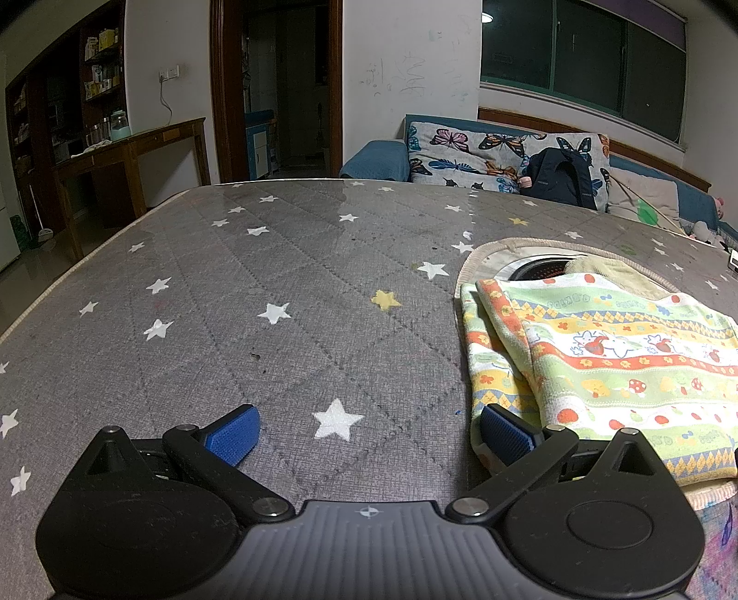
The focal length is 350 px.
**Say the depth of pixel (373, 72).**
Roughly 149.9 centimeters.

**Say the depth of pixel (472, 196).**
Roughly 44.5 centimeters.

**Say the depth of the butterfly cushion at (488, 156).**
Roughly 144.9 centimeters.

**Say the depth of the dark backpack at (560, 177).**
Roughly 121.1 centimeters.

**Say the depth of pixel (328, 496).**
Roughly 12.3 centimeters.

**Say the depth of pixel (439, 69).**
Roughly 144.6 centimeters.

